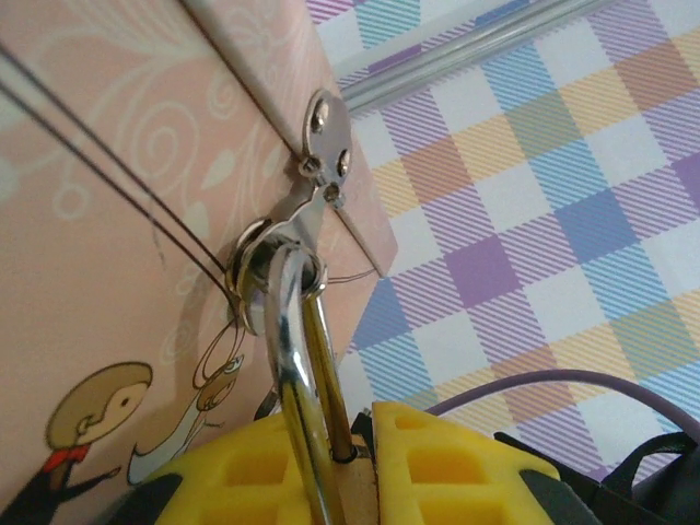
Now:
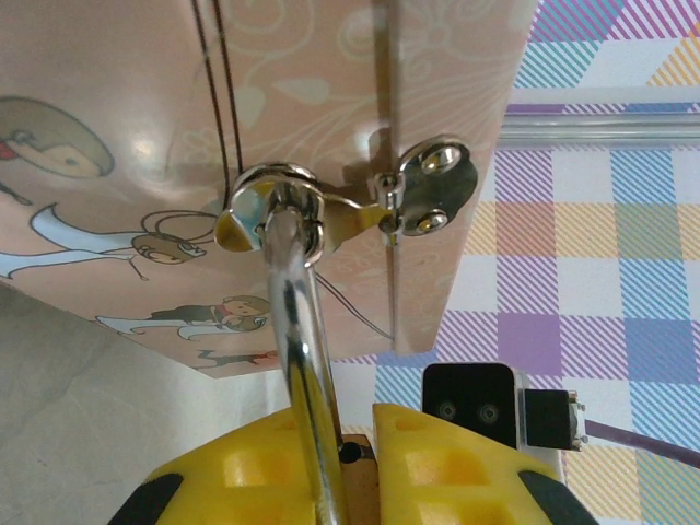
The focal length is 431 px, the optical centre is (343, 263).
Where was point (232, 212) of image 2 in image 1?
moved
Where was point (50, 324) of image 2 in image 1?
out of view
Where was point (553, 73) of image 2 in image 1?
[393, 22]
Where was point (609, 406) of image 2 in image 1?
[572, 294]
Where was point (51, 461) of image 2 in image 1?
out of view
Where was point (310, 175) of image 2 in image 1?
moved
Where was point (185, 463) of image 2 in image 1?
on the gripper
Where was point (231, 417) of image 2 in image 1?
hidden
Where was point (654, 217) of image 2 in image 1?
[543, 109]
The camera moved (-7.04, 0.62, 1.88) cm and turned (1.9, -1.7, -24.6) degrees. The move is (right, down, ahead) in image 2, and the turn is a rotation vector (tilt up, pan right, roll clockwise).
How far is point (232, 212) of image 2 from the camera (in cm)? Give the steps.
Same point in image 1: it moved, so can't triangulate
Depth: about 6.2 cm
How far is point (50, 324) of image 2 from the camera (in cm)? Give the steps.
Same point in image 1: out of view, so can't triangulate
Depth: about 13.5 cm
